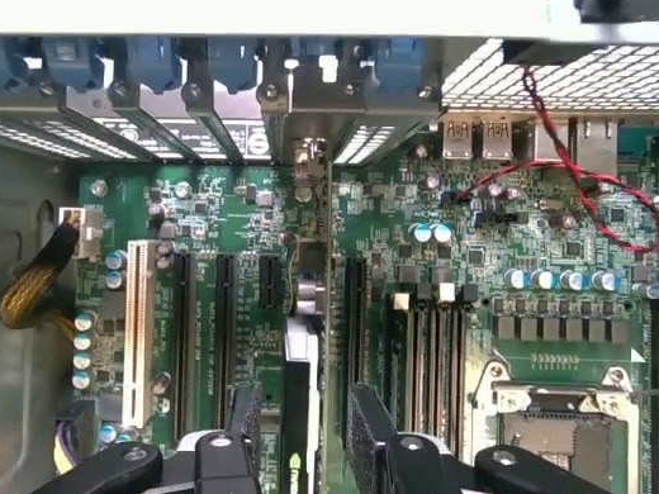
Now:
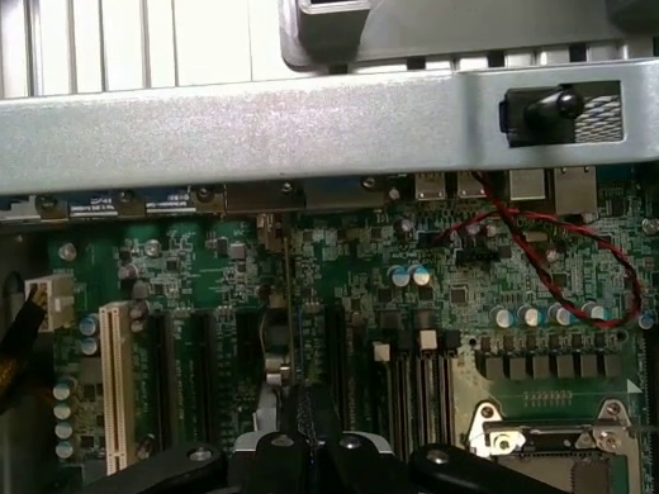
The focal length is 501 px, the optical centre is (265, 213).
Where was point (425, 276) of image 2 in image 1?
[446, 234]
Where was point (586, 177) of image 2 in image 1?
[607, 144]
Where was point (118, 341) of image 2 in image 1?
[144, 275]
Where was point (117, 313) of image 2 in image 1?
[145, 247]
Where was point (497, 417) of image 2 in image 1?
[505, 376]
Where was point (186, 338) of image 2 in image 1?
[209, 280]
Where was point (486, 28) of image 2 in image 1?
hidden
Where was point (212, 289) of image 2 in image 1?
[238, 234]
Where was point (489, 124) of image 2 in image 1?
[563, 3]
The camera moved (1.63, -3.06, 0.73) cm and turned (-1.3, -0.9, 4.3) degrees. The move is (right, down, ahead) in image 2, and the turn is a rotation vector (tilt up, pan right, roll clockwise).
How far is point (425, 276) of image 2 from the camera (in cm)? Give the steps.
Match in image 1: (446, 234)
Lens distortion: small
With the camera's turn undone = (446, 234) rotated by (1.3, 0.9, -4.3) degrees = (456, 209)
Shift in y = 209 − 276 = -67 px
Pixels from centre = 209 − 213 = -4 px
Depth = (focal length × move down − pixels from centre × move ahead) ÷ shift = (501 × (-3.06) − (-4) × 0.73) ÷ (-67) = (-1533.06 − (-2.92)) ÷ (-67) = -1530.14 ÷ (-67) = 22.8 cm
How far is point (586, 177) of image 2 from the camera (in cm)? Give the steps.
Match in image 1: (607, 144)
Lens distortion: small
With the camera's turn undone = (607, 144) rotated by (1.3, 0.9, -4.3) degrees = (613, 105)
Shift in y = 105 − 177 = -72 px
Pixels from centre = 105 − 213 = -108 px
Depth = (focal length × move down − pixels from centre × move ahead) ÷ shift = (501 × (-3.06) − (-108) × 0.73) ÷ (-72) = (-1533.06 − (-78.84)) ÷ (-72) = -1454.22 ÷ (-72) = 20.2 cm
